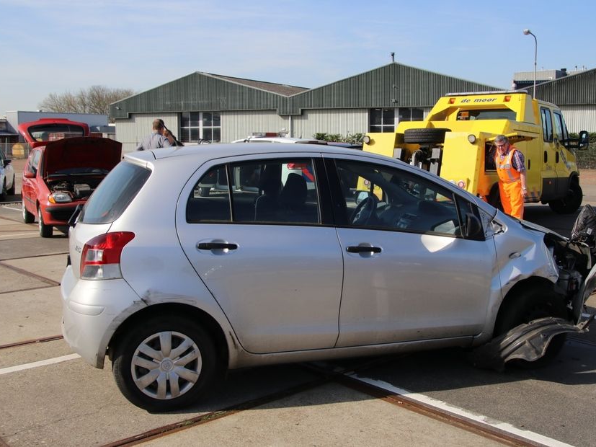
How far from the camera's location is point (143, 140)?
1297 centimetres

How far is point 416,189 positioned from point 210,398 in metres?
2.04

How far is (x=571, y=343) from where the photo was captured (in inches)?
235

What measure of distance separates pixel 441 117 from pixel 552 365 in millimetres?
9790

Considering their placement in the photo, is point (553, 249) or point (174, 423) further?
point (553, 249)

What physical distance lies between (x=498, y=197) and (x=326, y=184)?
7.81 m

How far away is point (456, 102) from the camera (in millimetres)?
14310

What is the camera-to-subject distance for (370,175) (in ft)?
16.6

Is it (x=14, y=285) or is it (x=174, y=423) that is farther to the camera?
(x=14, y=285)

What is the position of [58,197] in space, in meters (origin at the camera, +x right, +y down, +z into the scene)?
(-4.09, -0.45, 12.16)

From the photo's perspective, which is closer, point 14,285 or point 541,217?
point 14,285

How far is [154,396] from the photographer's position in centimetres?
443

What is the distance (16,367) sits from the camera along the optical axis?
17.6ft

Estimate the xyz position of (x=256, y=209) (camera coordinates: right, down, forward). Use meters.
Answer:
(-0.27, -0.09, 4.63)

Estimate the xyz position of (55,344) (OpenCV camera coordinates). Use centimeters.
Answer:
(-202, 101, 596)

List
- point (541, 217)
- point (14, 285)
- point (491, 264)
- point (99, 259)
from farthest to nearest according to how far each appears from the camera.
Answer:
point (541, 217) → point (14, 285) → point (491, 264) → point (99, 259)

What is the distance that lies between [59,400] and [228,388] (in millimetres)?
1112

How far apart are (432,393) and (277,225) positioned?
1.57 m

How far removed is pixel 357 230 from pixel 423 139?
769 cm

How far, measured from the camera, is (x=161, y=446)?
158 inches

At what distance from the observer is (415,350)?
16.5 feet

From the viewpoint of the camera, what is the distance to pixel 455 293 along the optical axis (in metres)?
4.99

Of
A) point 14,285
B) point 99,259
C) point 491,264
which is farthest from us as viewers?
point 14,285
